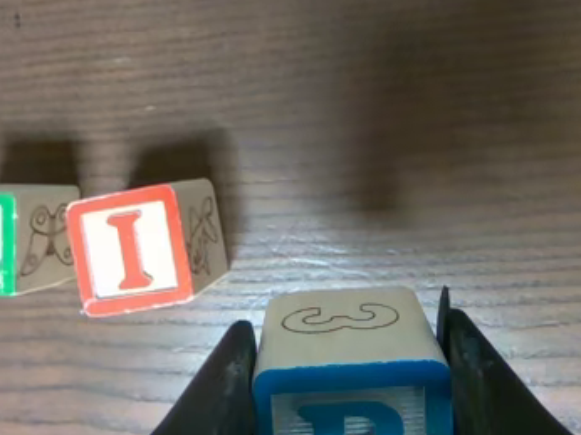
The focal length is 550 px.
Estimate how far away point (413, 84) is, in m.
0.160
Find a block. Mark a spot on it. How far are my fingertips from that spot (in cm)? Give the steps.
Where the fingertips would meet: pixel (336, 368), depth ≈ 9.5 cm
Block: pixel (351, 373), depth ≈ 7.8 cm
Forward = object depth − fingertip depth = 7.8 − 9.5 = -1.7 cm
Right of the fingertips ≈ 0.2 cm
Down from the fingertips ≈ -0.6 cm
Straight-line distance = √(forward² + right² + down²) = √((-1.7)² + 0.2² + (-0.6)²) = 1.8 cm
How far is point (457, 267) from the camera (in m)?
0.159
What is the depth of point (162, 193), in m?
0.137
